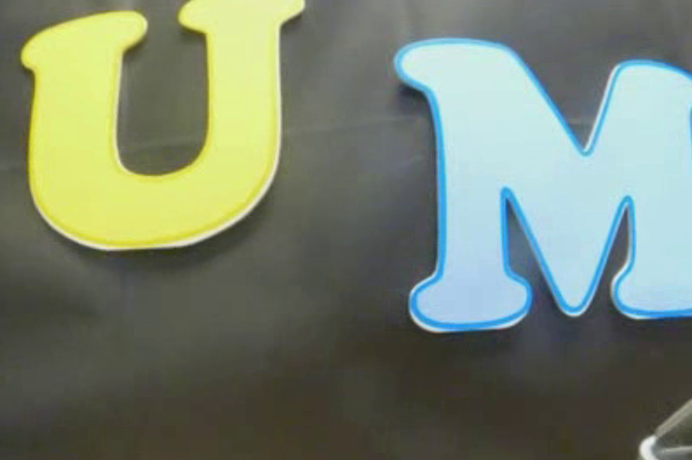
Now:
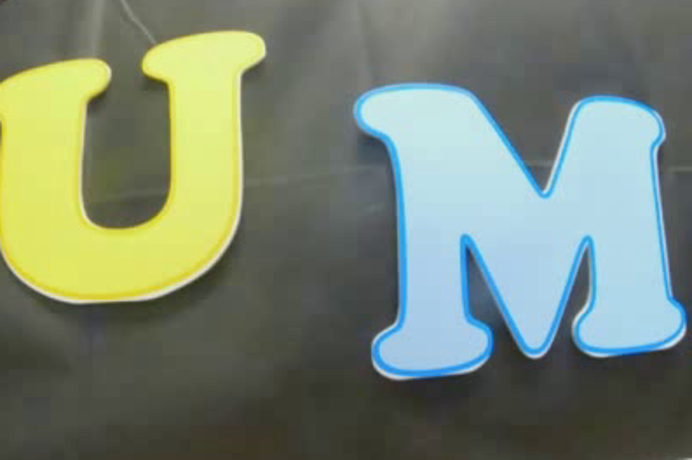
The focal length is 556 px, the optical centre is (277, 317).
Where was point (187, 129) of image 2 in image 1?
[224, 78]
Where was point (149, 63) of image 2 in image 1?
[186, 15]
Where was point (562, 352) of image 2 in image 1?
[601, 312]
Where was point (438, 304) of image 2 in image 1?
[478, 256]
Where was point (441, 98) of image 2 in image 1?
[482, 53]
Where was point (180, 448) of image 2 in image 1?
[211, 401]
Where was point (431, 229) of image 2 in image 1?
[472, 180]
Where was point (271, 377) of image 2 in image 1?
[306, 328]
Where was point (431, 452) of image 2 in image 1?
[467, 410]
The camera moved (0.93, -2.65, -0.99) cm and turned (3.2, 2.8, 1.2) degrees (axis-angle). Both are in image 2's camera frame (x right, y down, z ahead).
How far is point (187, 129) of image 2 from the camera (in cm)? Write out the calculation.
Match in image 1: (224, 78)
Lens distortion: too large to triangulate
Depth by eye: about 58.0 cm
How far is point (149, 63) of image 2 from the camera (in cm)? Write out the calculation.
Match in image 1: (186, 15)
Lens distortion: too large to triangulate
Depth by eye: about 58.3 cm
